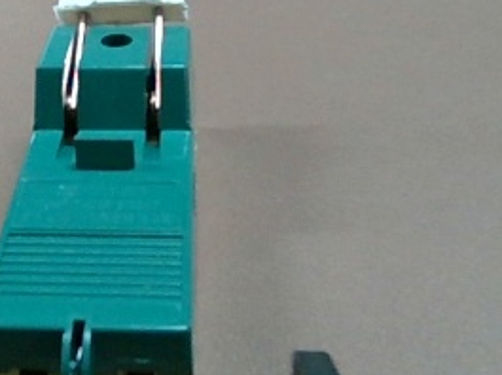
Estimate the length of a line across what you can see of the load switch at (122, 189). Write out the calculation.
Actual size ≈ 4.3 cm
Edges: (16, 189), (194, 189)
Apparent size = 194 − 16 = 178 px
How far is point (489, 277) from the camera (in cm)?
19.1
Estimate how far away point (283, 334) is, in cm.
17.6
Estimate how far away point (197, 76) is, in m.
0.290
